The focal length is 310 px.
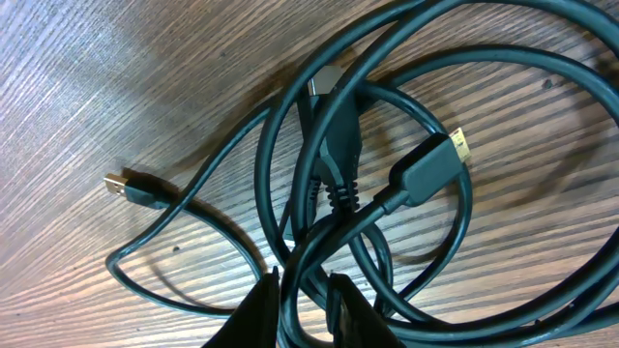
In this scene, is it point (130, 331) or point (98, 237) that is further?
point (130, 331)

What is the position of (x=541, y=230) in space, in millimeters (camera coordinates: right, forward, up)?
(104, 137, -25)

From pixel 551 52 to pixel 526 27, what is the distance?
0.01m

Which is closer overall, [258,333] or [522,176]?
[258,333]

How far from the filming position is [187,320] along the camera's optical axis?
9.44 inches

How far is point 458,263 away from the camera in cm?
15.6

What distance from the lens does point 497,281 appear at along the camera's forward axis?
0.16m

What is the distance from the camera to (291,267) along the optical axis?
102 mm

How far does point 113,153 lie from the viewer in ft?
0.54

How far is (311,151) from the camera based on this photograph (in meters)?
0.10

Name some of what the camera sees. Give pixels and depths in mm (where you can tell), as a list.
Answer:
- small gold plug [119, 184]: 169 mm
- cable strand [309, 266]
- gold-tipped plug [458, 144]

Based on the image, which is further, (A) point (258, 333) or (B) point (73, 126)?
(B) point (73, 126)

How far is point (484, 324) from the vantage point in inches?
4.51

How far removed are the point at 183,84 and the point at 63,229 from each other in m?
0.15

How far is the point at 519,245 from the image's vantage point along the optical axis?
14.3cm

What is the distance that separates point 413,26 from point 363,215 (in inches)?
2.31

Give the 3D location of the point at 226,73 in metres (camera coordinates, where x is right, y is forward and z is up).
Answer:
(-0.033, 0.130, 0.041)

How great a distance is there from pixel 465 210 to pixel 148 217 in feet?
0.56
